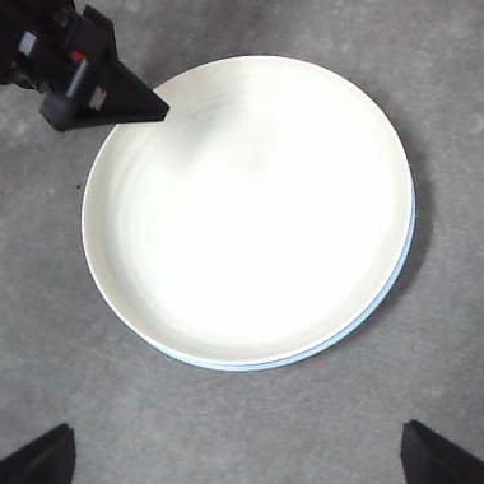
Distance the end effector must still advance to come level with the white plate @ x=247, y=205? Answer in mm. 272 millimeters
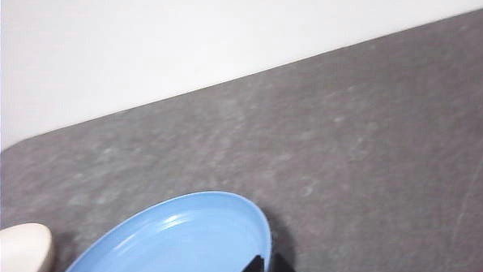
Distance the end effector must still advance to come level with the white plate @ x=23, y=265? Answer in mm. 239 millimeters
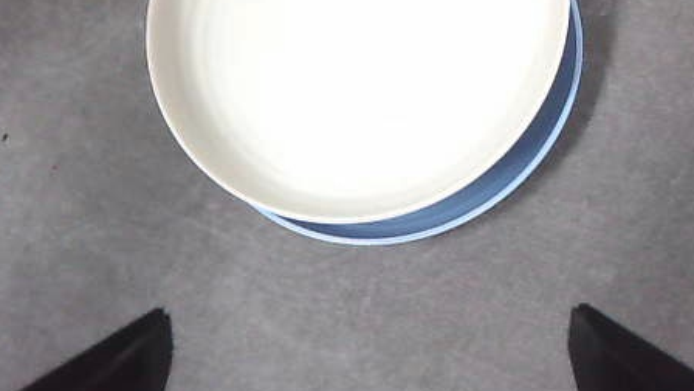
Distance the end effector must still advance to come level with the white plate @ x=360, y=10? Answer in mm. 267 millimeters
